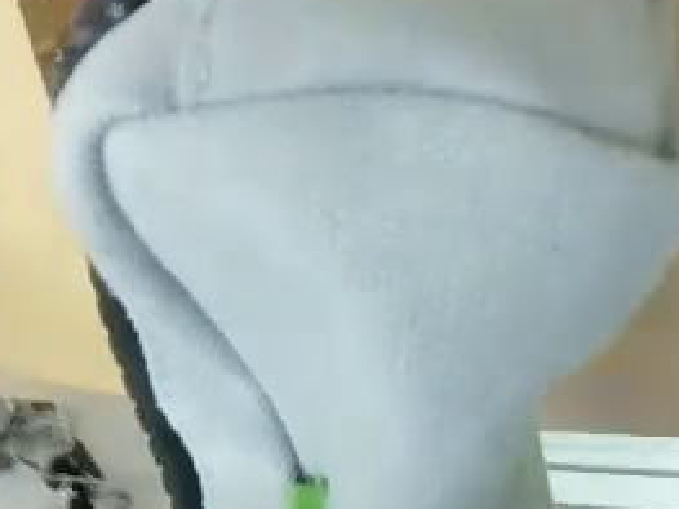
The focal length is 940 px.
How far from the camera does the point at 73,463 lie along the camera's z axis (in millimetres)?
2122

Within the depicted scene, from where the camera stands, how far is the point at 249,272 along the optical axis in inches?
3.68

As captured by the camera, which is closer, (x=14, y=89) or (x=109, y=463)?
(x=14, y=89)

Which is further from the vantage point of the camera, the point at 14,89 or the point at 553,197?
the point at 14,89

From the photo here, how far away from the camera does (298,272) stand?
90 millimetres

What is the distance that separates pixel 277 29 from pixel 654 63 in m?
0.039

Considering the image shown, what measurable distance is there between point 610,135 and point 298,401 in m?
0.043

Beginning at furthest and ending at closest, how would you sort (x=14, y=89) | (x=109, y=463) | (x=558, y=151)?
(x=109, y=463), (x=14, y=89), (x=558, y=151)

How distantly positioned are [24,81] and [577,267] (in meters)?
0.333

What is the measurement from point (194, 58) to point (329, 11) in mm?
15

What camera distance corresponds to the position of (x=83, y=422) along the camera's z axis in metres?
2.090

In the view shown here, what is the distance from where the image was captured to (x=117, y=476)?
2091mm

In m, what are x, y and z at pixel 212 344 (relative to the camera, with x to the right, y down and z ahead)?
(-0.015, 0.010, 0.106)

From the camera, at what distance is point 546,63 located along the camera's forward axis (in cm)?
8.6

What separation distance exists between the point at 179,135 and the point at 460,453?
0.140 feet

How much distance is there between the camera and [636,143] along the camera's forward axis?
0.087m

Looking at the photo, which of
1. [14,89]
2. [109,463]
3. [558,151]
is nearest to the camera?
[558,151]

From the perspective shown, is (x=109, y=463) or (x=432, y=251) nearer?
(x=432, y=251)

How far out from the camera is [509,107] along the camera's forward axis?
8.3 centimetres

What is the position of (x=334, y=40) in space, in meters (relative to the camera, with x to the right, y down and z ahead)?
(0.000, -0.021, 0.089)

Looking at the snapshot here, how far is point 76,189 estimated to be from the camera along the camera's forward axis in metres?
0.103

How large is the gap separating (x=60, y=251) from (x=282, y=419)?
12.65 inches

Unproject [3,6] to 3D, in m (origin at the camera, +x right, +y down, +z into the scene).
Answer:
(-0.139, -0.105, 0.363)
